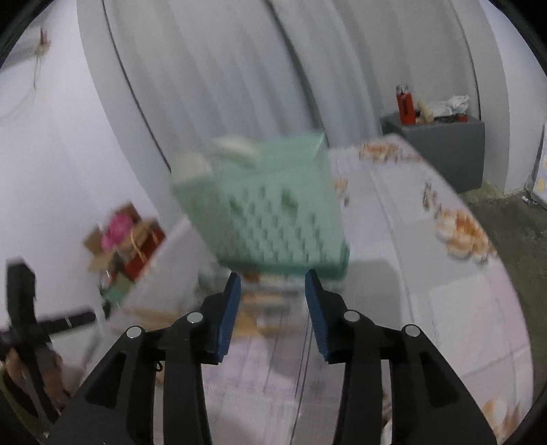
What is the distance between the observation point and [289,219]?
0.620ft

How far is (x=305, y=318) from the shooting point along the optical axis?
20.1 cm

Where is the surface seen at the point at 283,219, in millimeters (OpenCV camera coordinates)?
(11, -5, 192)

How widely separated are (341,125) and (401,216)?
0.826 m

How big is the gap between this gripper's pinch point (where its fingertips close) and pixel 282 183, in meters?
0.079

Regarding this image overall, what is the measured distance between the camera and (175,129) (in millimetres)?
1145

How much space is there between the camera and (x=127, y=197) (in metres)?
1.075

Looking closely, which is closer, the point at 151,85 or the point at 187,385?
the point at 187,385

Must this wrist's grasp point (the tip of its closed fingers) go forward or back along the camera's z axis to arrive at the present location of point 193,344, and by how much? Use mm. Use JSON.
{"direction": "back", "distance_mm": 66}

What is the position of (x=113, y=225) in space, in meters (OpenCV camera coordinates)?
(-0.963, 0.006, 1.020)

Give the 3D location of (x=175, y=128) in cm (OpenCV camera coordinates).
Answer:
(-61.0, -61.1, 113.8)

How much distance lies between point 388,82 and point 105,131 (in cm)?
162.9

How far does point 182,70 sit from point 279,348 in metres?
1.379

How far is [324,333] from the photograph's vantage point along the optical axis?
0.073 meters

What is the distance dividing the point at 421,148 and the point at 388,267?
2.839ft

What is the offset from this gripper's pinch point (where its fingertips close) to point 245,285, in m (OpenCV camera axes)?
(-0.036, 0.045, 0.140)

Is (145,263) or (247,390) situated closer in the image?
(247,390)

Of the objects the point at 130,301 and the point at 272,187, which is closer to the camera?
the point at 272,187

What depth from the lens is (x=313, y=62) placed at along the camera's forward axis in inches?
30.18

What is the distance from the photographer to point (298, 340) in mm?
183

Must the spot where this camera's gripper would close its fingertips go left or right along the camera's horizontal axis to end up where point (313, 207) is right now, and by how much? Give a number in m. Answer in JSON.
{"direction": "right", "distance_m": 0.034}

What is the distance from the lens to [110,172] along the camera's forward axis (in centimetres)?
96.9

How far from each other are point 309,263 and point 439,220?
0.632ft

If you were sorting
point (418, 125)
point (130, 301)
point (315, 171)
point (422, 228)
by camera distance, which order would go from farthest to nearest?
1. point (418, 125)
2. point (130, 301)
3. point (422, 228)
4. point (315, 171)

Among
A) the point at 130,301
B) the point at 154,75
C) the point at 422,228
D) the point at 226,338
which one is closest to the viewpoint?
the point at 226,338

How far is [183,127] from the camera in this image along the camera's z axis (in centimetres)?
113.6
